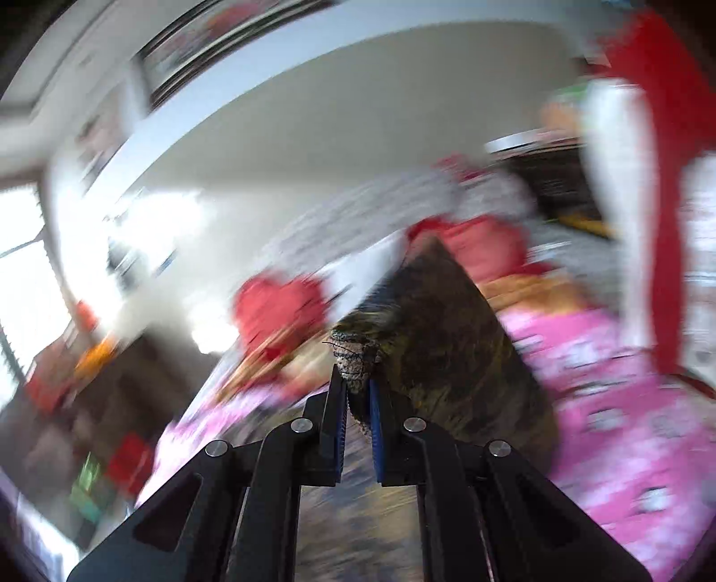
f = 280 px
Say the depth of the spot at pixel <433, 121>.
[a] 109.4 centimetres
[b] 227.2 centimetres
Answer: a
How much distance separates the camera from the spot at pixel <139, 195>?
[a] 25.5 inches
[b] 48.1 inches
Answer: b
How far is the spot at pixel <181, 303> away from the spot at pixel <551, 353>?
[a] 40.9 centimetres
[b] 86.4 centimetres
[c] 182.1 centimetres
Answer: c
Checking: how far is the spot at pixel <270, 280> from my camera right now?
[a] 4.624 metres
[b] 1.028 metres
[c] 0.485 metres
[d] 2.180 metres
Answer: b
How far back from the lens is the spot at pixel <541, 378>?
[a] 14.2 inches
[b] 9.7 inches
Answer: a
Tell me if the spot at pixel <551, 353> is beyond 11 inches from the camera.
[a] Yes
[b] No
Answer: a
